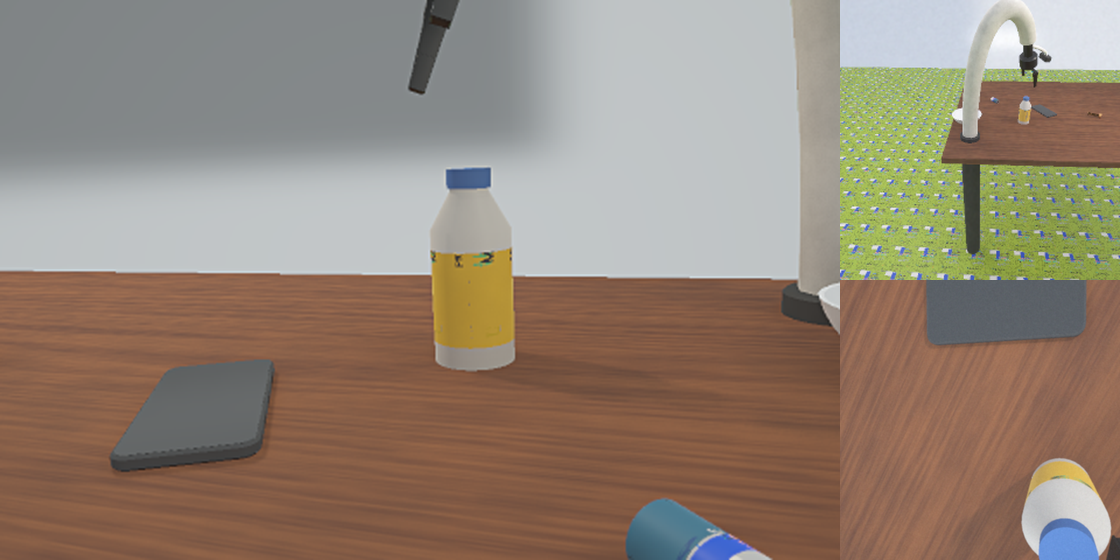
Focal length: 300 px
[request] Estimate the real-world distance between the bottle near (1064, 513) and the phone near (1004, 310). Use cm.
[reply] 19.1 centimeters
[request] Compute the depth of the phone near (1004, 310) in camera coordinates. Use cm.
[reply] 28.2 centimeters
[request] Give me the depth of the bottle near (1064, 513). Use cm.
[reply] 17.7 centimeters
